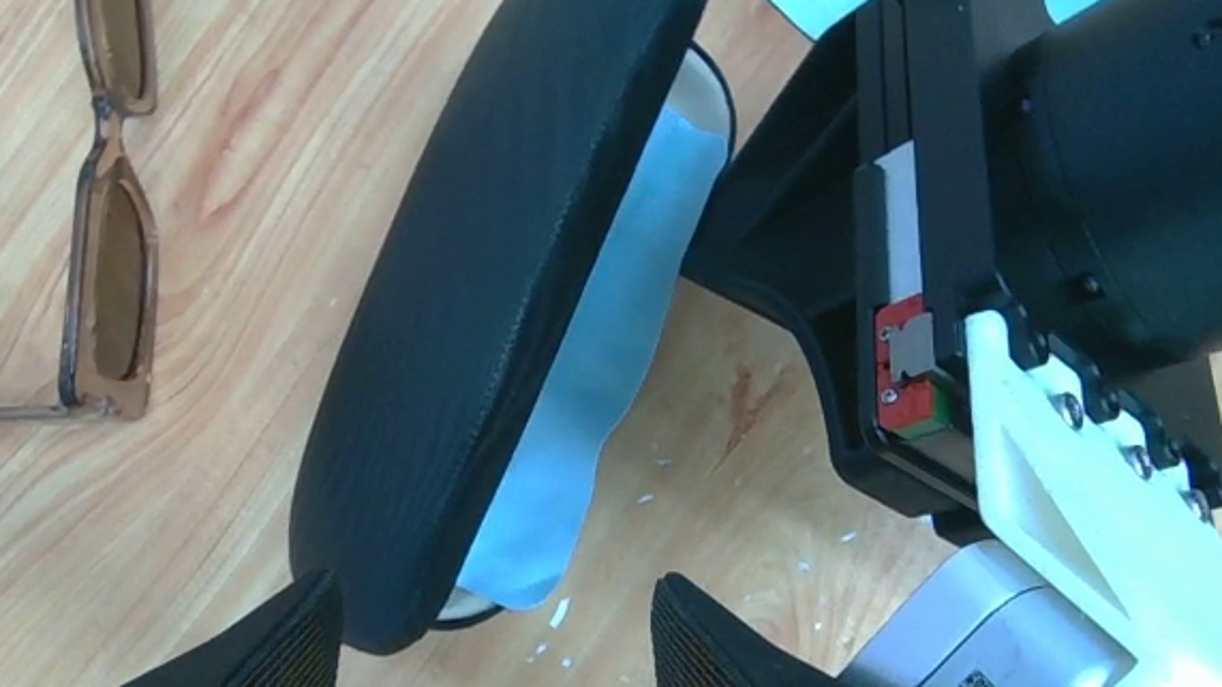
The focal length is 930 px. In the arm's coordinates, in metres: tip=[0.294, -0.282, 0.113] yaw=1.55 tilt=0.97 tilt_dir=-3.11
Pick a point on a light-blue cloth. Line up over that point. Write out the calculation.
Light-blue cloth: at (527, 540)
Where the gripper would land: (521, 575)
Error right in the image ~ 0.001 m
Error up in the image ~ 0.009 m
Image right, in the arm's axes = (cos(yaw), sin(yaw)) = (cos(1.55), sin(1.55)) = (0.021, 1.000)
Image up, in the arm's axes = (-sin(yaw), cos(yaw)) = (-1.000, 0.021)
Move = error right * image right + error up * image up = 0.001 * (0.021, 1.000) + 0.009 * (-1.000, 0.021) = (-0.009, 0.001) m
Target = tip + move = (0.294, -0.282) + (-0.009, 0.001) = (0.285, -0.281) m
Length of the move = sqrt((-0.009)**2 + 0.001**2) = 0.009 m
Already lined up (within 0.02 m)? 0.009 < 0.02, so yes
